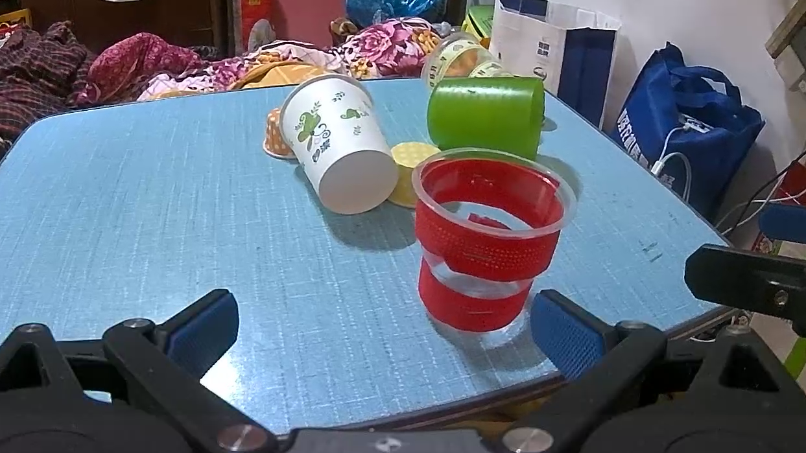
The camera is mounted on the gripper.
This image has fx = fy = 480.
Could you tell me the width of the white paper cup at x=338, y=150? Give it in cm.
5.6 centimeters
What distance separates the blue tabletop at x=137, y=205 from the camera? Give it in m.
0.309 meters
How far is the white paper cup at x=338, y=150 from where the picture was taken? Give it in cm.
28.3 centimeters
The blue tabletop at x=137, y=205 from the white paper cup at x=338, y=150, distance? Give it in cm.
15.3 centimeters
